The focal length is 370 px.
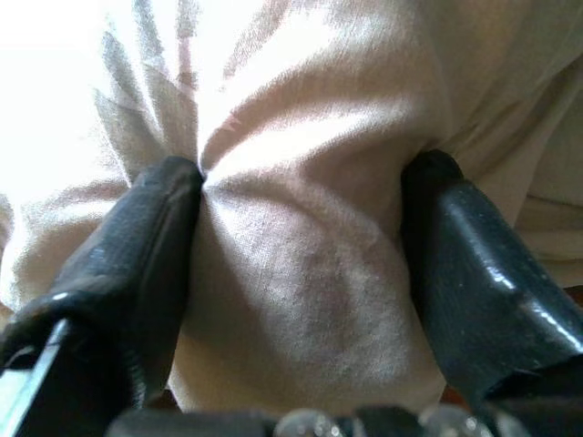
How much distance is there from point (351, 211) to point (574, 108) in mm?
83

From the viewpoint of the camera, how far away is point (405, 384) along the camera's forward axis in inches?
2.94

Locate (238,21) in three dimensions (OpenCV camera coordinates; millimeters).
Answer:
(-11, -39, 72)

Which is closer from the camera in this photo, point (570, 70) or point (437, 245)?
point (437, 245)

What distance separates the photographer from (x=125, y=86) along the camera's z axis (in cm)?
8.6

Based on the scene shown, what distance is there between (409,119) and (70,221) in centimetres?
8.5

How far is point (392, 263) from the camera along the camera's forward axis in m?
0.074

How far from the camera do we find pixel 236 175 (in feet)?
0.239

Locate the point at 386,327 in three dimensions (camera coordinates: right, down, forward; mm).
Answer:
(19, 22, 73)

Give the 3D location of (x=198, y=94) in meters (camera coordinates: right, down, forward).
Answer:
(-0.020, -0.027, 0.080)

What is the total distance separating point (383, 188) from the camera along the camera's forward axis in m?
0.075

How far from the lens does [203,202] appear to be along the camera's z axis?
0.079 metres

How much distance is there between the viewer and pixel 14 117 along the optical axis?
0.106 meters

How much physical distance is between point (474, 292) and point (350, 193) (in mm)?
27

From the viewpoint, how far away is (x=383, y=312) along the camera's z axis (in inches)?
2.88

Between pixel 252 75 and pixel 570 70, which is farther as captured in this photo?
pixel 570 70

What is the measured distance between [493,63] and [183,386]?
99mm

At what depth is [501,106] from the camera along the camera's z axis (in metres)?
0.088

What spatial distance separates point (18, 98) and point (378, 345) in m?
0.117
